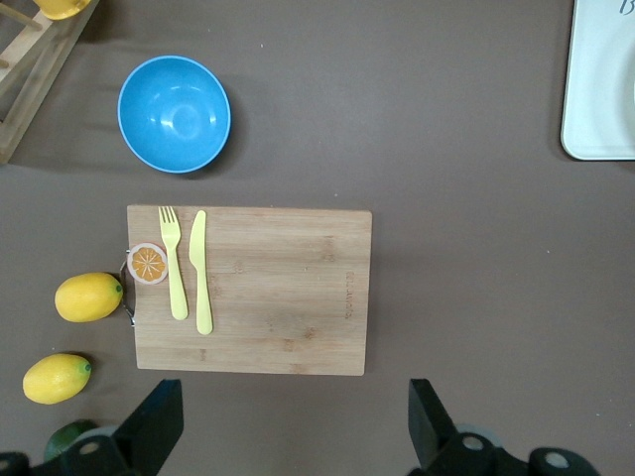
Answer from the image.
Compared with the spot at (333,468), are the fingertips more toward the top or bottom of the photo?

The fingertips are closer to the top edge than the spot at (333,468).

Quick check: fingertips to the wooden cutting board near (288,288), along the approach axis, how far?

Estimated 373 millimeters.

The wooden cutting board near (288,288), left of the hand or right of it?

I'd say left.

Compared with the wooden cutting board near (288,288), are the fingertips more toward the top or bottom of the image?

The fingertips are closer to the bottom edge than the wooden cutting board near (288,288).

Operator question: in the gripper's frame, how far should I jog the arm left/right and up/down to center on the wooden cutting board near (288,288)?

Go 36 millimeters left and 35 millimeters down.

